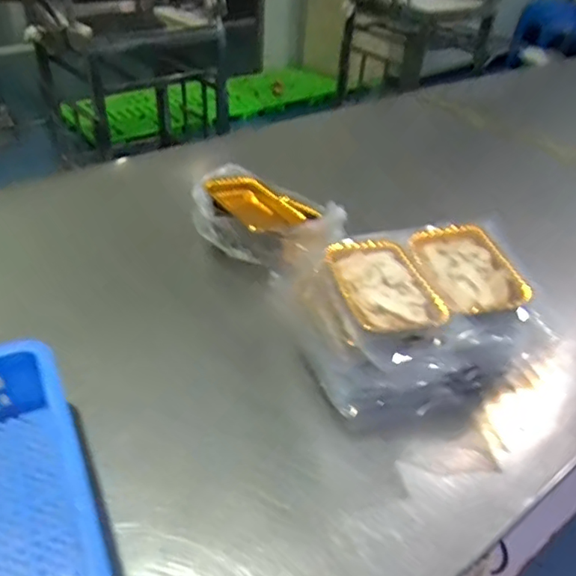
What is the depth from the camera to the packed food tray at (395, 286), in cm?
77.4
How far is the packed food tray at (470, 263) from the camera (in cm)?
81.7
